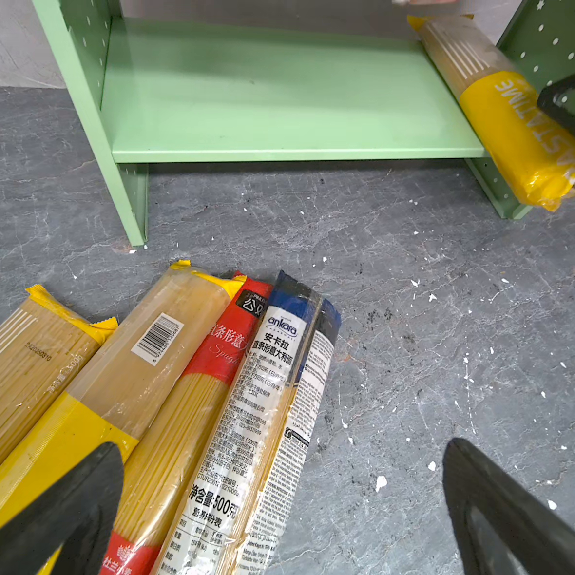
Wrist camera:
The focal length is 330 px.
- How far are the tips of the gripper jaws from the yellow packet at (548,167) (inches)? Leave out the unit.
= 12.4
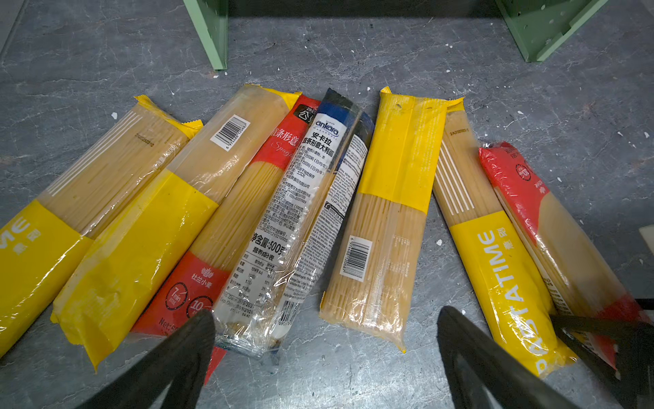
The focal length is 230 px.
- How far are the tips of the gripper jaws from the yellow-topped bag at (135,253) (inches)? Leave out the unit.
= 8.1
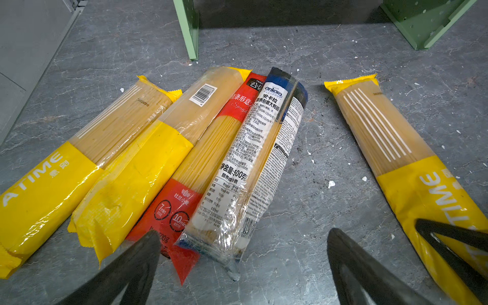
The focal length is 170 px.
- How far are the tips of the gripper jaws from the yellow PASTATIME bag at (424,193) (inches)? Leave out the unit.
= 9.4
